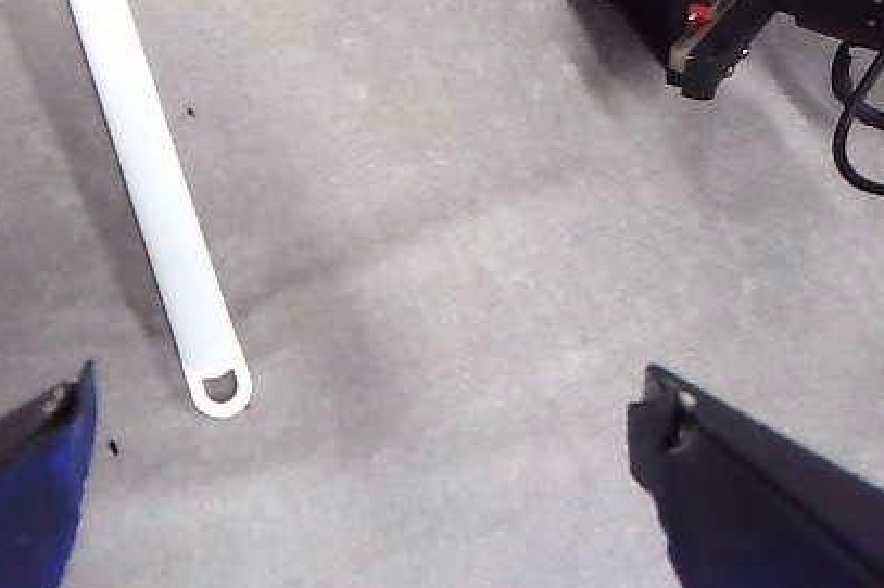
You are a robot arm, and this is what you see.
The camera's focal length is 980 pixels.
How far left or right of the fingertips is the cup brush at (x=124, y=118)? It's 8.1cm to the left.
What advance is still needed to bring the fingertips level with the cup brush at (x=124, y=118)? 20.4cm ahead.
